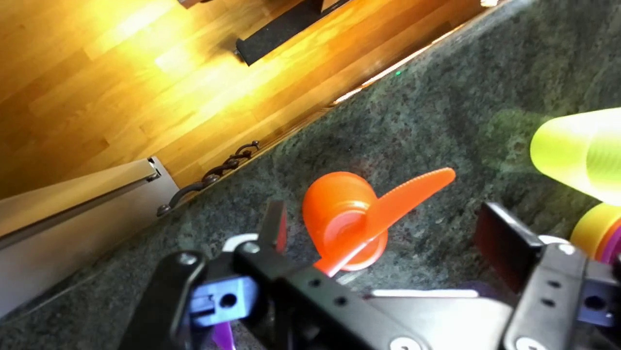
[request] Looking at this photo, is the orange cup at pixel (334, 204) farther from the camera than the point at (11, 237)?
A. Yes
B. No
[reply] B.
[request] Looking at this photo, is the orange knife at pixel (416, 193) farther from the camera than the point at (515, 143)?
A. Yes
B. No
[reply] B.
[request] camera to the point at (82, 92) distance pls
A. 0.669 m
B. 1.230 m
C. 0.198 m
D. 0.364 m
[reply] B.
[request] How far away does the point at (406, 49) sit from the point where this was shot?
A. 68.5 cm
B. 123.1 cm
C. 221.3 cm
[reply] B.
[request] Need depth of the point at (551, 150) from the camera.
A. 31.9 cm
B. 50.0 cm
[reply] A.
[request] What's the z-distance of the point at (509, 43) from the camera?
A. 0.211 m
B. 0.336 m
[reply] B.
